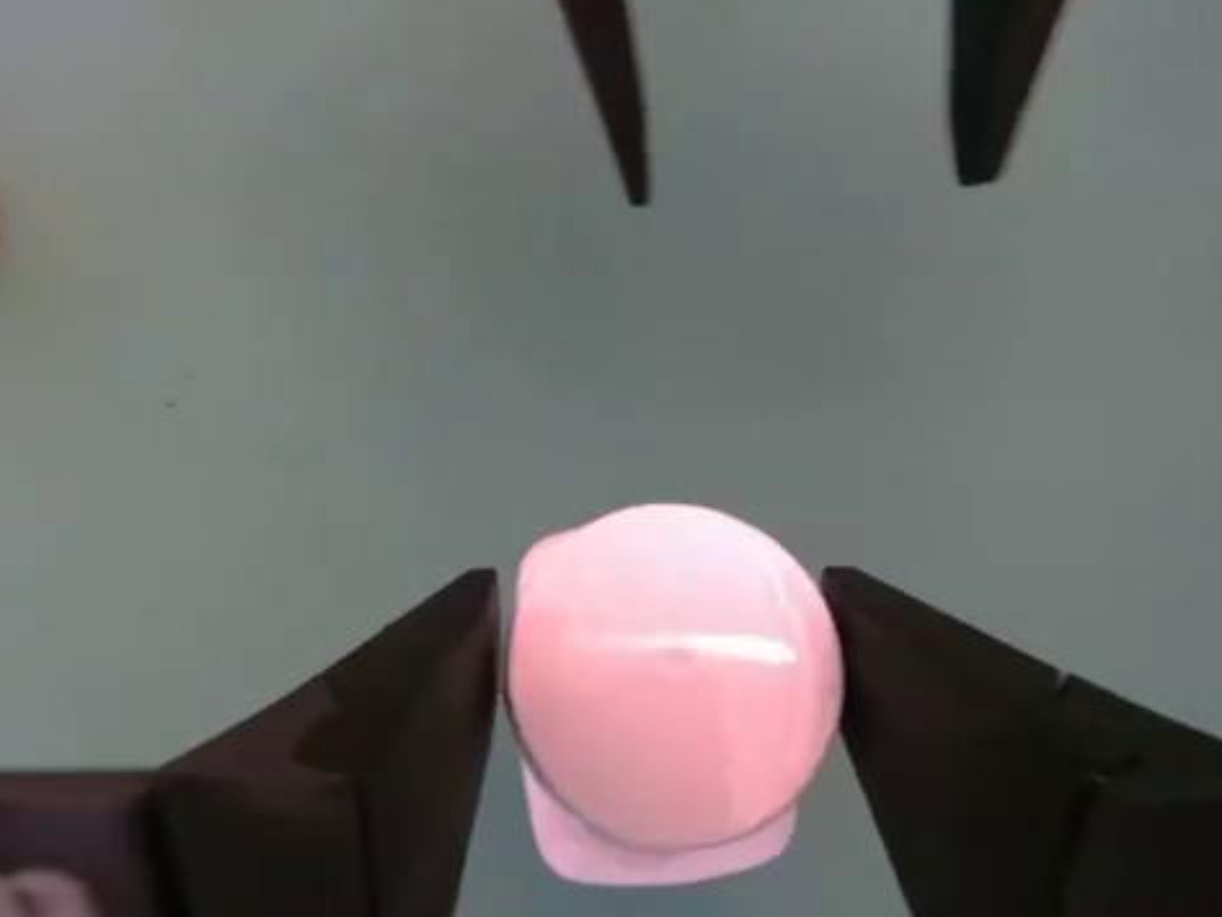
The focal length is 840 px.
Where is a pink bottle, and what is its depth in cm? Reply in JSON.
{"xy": [673, 675], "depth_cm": 9.0}
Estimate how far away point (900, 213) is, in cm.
22.4
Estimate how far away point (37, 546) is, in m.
0.184
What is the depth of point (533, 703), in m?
0.092
